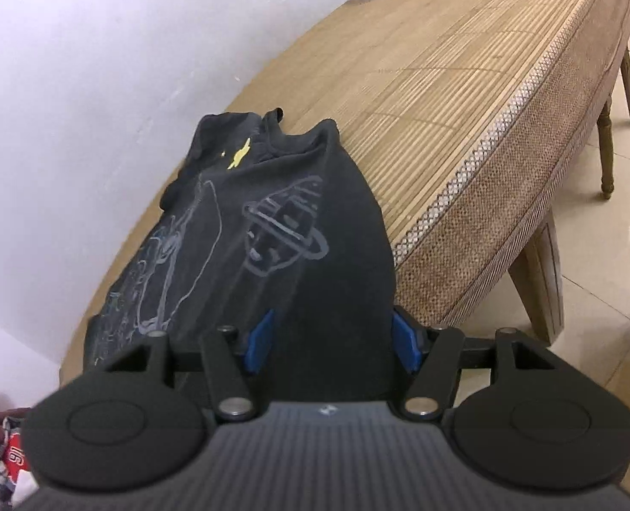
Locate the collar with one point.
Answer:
[277,138]

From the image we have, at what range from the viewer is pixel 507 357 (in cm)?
7.2

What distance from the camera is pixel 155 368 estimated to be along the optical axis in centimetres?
7.5

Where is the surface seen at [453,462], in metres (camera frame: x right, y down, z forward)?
(0.023, 0.035, 0.042)

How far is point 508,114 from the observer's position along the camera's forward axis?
0.477 feet

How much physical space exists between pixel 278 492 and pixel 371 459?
0.66 inches

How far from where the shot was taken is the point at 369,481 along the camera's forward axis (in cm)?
4.0

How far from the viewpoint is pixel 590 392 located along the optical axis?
0.048 m

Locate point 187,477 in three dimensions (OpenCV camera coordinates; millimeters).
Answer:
(-22, 36, 40)

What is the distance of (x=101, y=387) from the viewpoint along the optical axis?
0.191 ft

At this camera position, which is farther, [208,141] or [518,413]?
[208,141]

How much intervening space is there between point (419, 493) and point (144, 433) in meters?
0.051

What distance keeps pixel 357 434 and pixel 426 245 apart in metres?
0.120

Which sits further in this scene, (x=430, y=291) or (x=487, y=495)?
(x=430, y=291)

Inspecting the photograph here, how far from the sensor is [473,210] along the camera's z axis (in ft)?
0.501

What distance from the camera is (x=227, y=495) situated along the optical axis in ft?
0.122

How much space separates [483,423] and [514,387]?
1.5 cm

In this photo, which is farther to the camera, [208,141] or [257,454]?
[208,141]
